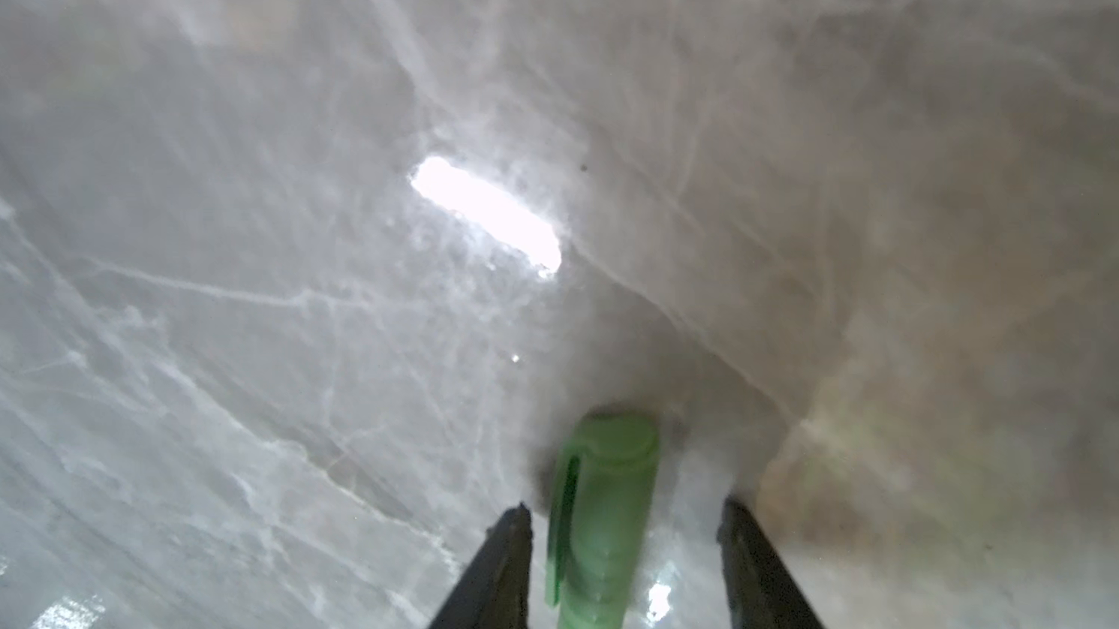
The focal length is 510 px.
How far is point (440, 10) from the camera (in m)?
0.064
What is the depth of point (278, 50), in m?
0.069
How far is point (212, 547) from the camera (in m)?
0.127
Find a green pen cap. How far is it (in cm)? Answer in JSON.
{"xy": [605, 474], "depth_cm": 8.3}
